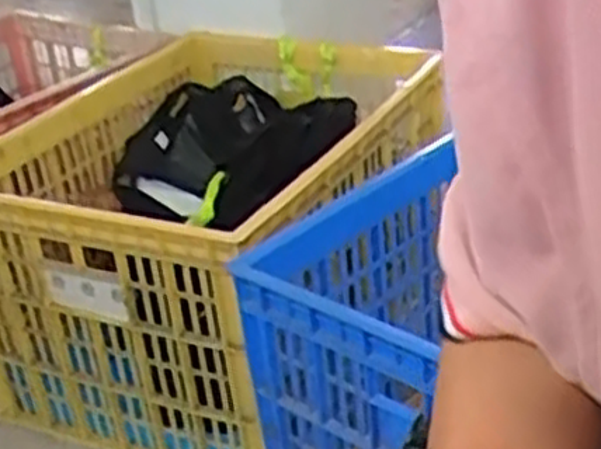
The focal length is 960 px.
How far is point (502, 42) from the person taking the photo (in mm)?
255

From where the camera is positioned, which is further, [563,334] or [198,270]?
[198,270]

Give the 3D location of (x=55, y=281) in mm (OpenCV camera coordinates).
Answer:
(-401, 93, 1582)

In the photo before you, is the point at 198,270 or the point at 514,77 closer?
the point at 514,77

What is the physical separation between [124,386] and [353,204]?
20.81 inches

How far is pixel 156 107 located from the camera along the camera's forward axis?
6.573 feet

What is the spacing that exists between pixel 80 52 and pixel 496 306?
6.781 ft

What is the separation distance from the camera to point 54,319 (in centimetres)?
168.2

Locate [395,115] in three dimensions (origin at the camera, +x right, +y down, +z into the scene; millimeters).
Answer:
(182, -209, 1825)

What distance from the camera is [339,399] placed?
129.4cm

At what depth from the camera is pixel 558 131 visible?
0.265 meters

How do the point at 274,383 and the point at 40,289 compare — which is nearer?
the point at 274,383

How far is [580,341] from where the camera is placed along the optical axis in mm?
299

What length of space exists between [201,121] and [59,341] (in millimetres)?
530

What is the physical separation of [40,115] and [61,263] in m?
0.334

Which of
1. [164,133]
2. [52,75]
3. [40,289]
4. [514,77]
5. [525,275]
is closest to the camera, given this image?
[514,77]

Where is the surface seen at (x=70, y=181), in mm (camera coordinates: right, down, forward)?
(-434, -81, 1824)

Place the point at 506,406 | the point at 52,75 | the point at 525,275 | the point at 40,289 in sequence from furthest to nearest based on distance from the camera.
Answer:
1. the point at 52,75
2. the point at 40,289
3. the point at 506,406
4. the point at 525,275

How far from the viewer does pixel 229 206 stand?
71.50 inches

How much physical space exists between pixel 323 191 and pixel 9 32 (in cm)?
112.3

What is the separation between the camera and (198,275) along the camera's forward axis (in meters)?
1.400

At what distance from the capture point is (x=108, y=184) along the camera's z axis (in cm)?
186.6

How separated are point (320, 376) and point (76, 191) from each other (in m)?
0.767
